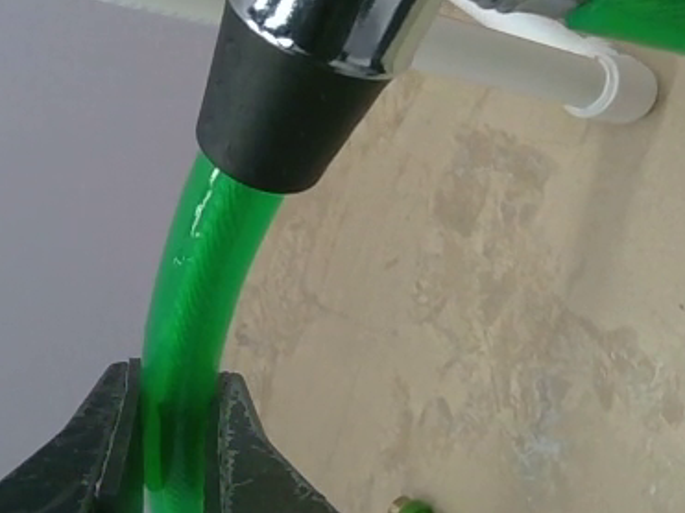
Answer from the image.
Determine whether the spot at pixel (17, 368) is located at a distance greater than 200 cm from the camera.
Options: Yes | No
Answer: No
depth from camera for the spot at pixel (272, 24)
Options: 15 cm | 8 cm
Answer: 8 cm
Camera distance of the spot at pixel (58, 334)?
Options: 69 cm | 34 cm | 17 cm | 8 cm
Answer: 69 cm
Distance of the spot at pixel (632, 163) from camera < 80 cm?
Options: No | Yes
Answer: Yes
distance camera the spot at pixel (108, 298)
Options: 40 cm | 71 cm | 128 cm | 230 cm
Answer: 71 cm
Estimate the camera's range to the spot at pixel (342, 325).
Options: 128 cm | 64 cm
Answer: 64 cm
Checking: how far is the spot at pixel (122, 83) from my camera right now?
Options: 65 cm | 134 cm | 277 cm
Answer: 65 cm
